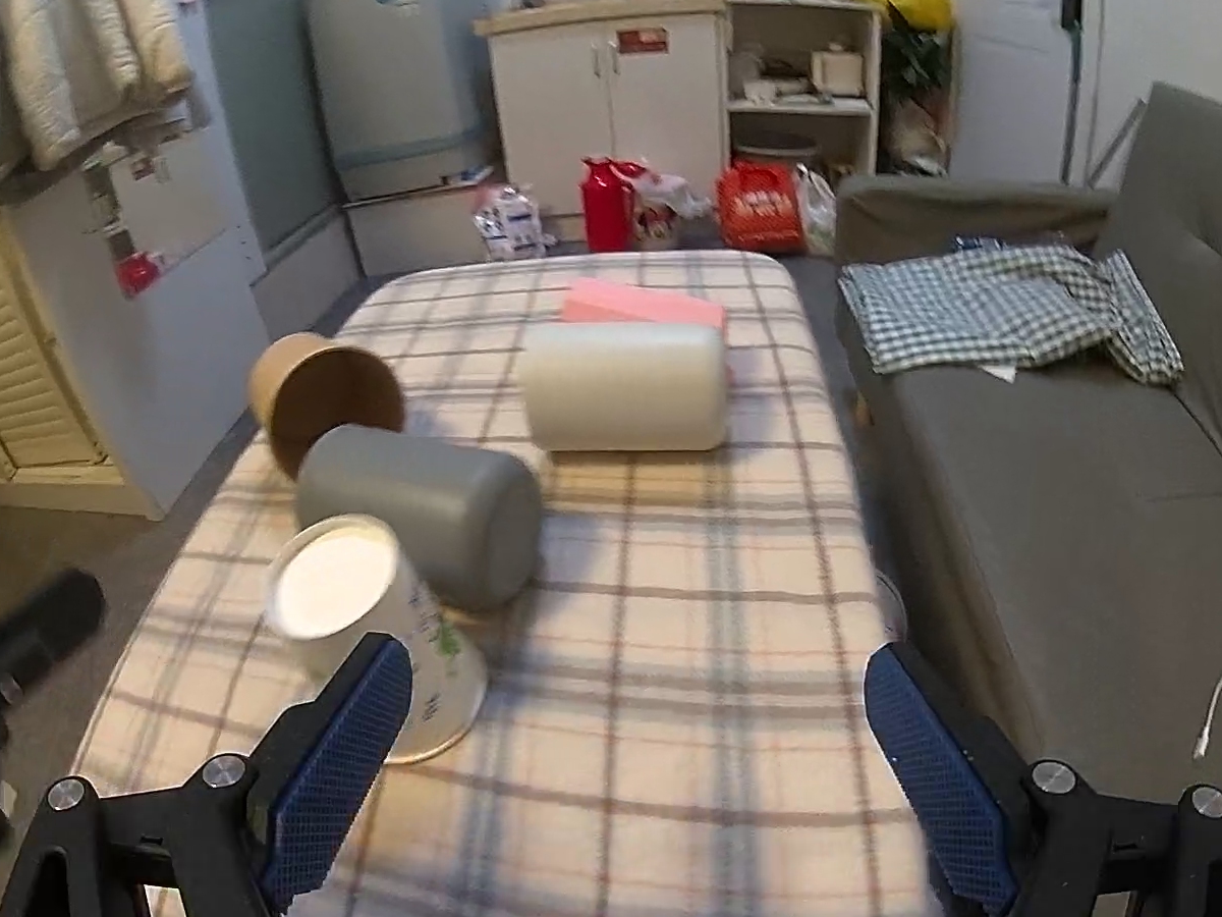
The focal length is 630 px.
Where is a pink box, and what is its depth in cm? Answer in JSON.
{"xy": [592, 303], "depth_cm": 36.5}
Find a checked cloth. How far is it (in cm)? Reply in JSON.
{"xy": [666, 873], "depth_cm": 18.3}
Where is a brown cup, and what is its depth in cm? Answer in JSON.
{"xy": [315, 386], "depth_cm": 37.1}
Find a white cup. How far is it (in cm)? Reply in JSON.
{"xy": [343, 584], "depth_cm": 19.2}
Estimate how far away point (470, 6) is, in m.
1.576
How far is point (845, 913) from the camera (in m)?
0.164
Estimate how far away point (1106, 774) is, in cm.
34.0
